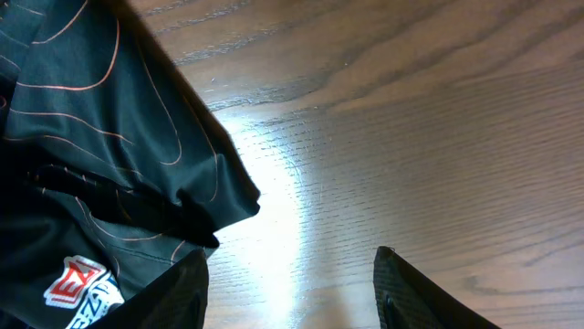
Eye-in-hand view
<question>From the tips of the fingers, how far forward along the approach axis is the black fabric @ (126, 182) (inches)?</question>
<answer>3.7 in</answer>
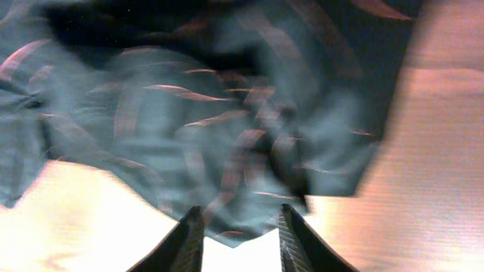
<question>From the tips of the fingers, how far forward along the approach axis is the black fabric @ (217, 98) (inches)?</question>
<answer>2.6 in</answer>
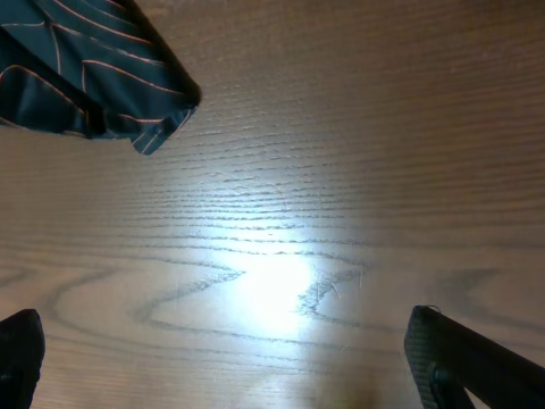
<question>From the tips of the fingers, how far forward along the approach axis is the black fabric @ (51, 66) (inches)?</question>
<answer>7.6 in</answer>
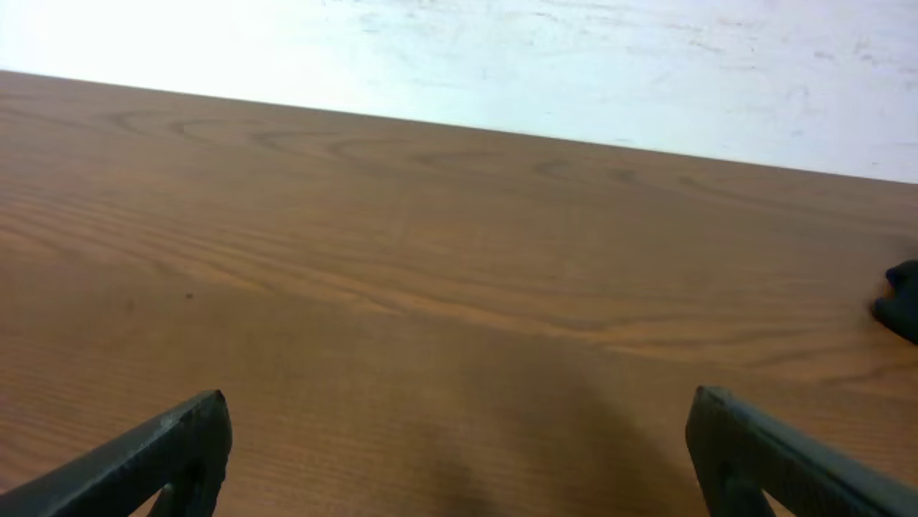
<question>From the tips of the fingers, how far forward along the approach axis is the black fabric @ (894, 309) (inches)?</question>
<answer>9.4 in</answer>
